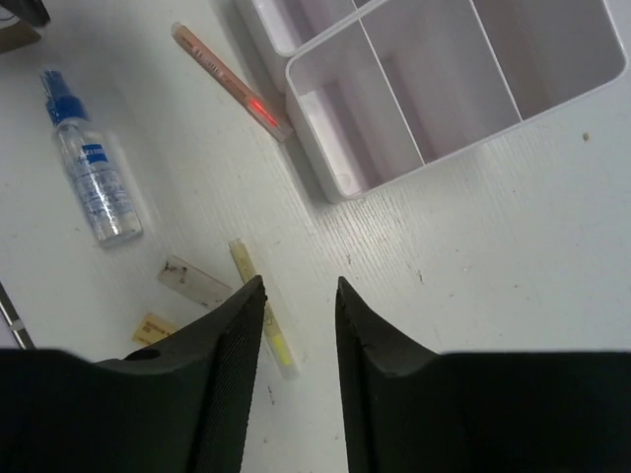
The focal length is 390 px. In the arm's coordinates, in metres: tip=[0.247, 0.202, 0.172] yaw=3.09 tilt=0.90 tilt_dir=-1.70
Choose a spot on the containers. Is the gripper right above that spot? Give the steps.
Containers: pixel (445, 78)
Spot straight below the gripper: (288, 264)
Offset right in the image ~ 0.101 m
Offset up in the image ~ 0.128 m
Image right, in the arm's axes = (cos(yaw), sin(yaw)) = (cos(3.09), sin(3.09)) = (-0.999, 0.052)
Image up, in the arm's axes = (-sin(yaw), cos(yaw)) = (-0.052, -0.999)
Move = offset right * image right + offset up * image up = 0.101 * (-0.999, 0.052) + 0.128 * (-0.052, -0.999) = (-0.108, -0.123) m
Goal = tip + move = (0.247, 0.202) + (-0.108, -0.123) = (0.139, 0.079) m
Length of the move = sqrt((-0.108)**2 + (-0.123)**2) = 0.164 m
Lined up (within 0.02 m)? 0.164 >= 0.02, so no
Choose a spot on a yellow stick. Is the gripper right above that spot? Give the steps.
Yellow stick: pixel (279, 345)
Spot straight below the gripper: (288, 264)
Offset right in the image ~ -0.006 m
Offset up in the image ~ -0.064 m
Image right, in the arm's axes = (cos(yaw), sin(yaw)) = (cos(3.09), sin(3.09)) = (-0.999, 0.052)
Image up, in the arm's axes = (-sin(yaw), cos(yaw)) = (-0.052, -0.999)
Move = offset right * image right + offset up * image up = -0.006 * (-0.999, 0.052) + (-0.064) * (-0.052, -0.999) = (0.009, 0.064) m
Goal = tip + move = (0.247, 0.202) + (0.009, 0.064) = (0.256, 0.266) m
Length of the move = sqrt(0.009**2 + 0.064**2) = 0.065 m
Lined up (within 0.02 m)? 0.065 >= 0.02, so no
